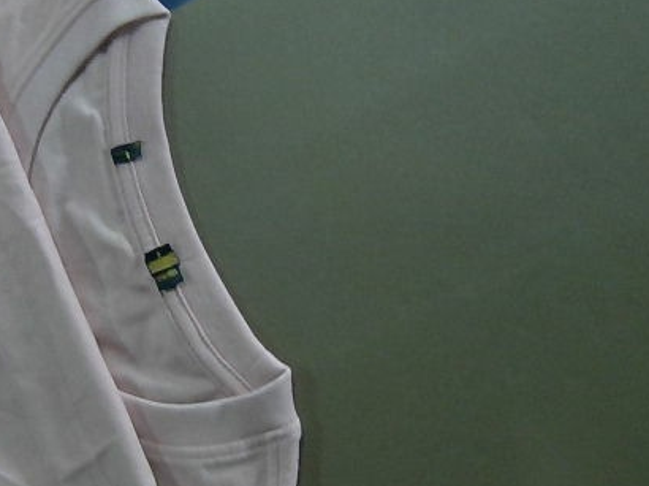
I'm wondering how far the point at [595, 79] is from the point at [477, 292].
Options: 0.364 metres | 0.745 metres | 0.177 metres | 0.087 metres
0.087 metres
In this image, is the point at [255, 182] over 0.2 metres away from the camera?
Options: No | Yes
Yes
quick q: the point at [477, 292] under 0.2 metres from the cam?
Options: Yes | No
No
